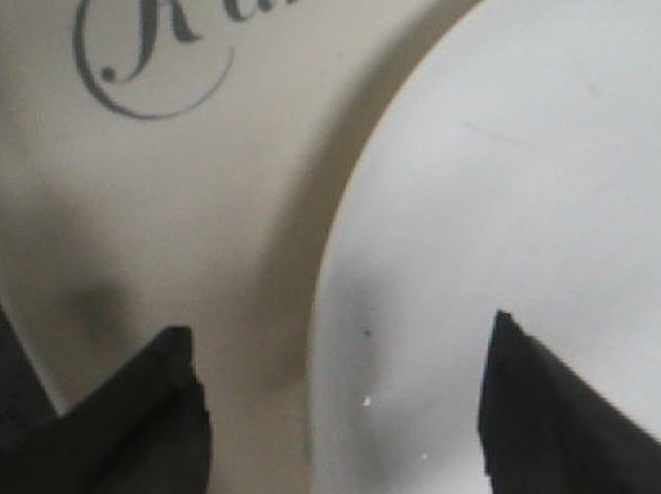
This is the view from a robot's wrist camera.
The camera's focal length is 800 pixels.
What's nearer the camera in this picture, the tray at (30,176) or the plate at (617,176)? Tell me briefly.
The tray is in front.
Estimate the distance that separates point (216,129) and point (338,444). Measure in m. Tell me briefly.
Looks like 0.062 m.
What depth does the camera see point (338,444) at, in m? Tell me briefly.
0.144 m or so.
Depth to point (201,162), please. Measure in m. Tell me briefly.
Approximately 0.152 m.
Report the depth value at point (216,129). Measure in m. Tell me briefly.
Somewhere near 0.153 m.
